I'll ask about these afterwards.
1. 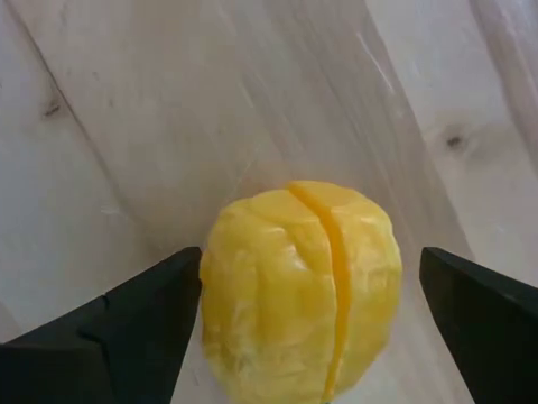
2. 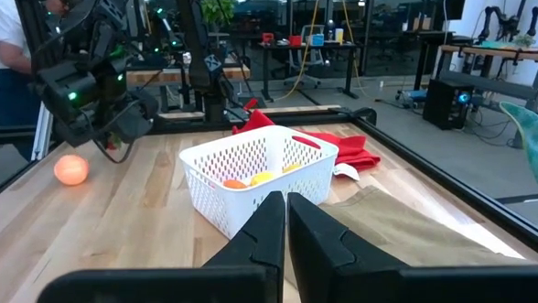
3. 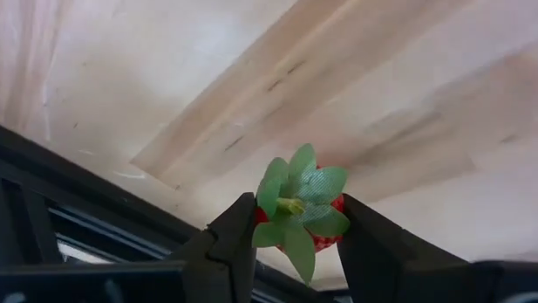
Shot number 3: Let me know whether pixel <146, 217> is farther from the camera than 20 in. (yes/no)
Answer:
No.
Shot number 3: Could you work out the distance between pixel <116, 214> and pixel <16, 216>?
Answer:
1.7 in.
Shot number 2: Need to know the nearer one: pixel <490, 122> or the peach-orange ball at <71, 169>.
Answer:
The peach-orange ball at <71, 169>.
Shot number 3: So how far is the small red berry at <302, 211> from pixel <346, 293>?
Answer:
6.7 in.
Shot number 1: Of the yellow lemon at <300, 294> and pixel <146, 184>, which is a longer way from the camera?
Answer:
Pixel <146, 184>.
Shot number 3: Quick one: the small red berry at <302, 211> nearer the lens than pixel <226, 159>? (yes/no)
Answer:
Yes.
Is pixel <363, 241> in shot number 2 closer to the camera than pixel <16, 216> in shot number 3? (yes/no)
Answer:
Yes.
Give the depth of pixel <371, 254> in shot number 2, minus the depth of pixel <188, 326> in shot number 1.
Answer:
-1.3 in.
